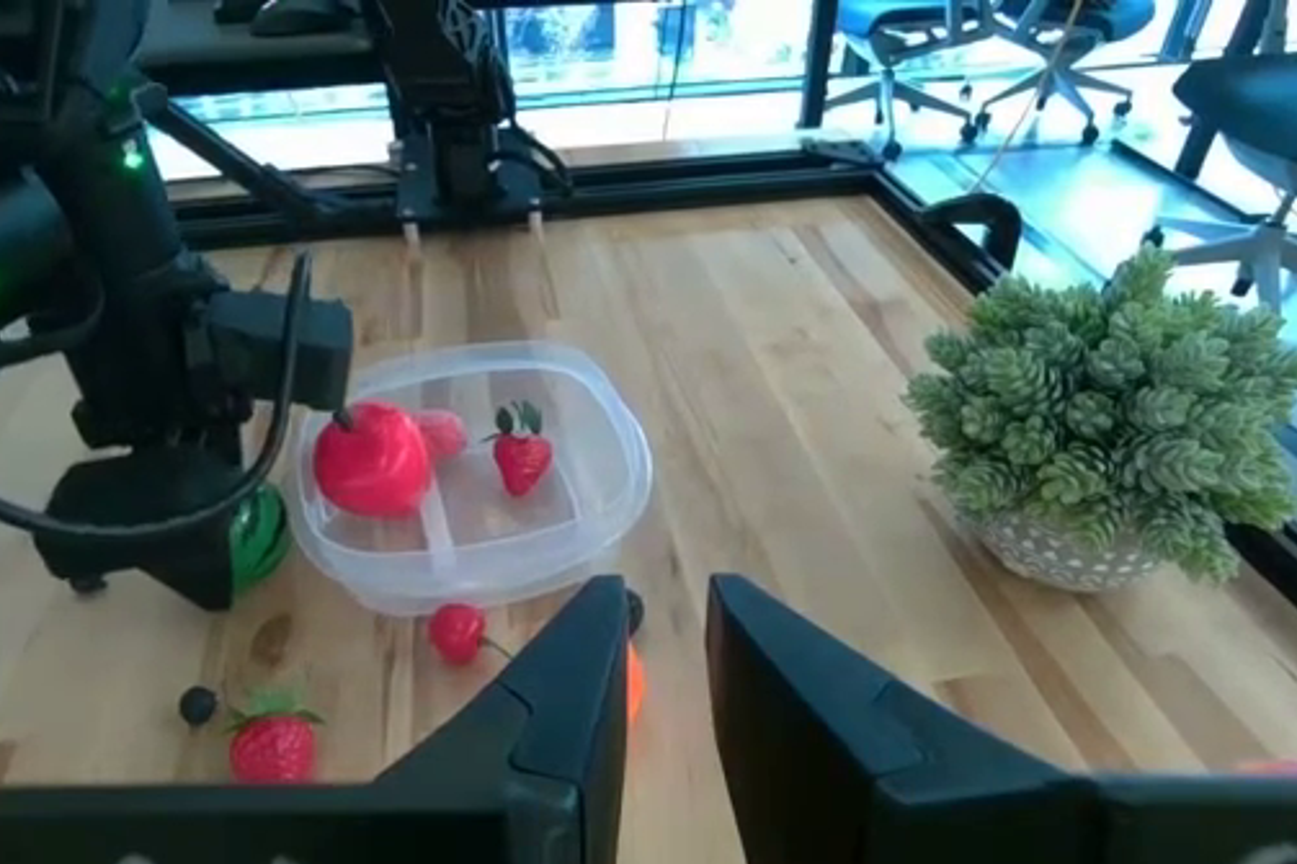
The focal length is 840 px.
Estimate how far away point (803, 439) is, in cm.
49.1
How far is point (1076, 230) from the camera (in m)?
2.793
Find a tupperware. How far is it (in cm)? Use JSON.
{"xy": [478, 478], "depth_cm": 46.5}
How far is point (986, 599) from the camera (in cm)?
39.7
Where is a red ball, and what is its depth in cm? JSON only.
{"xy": [370, 462], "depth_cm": 41.2}
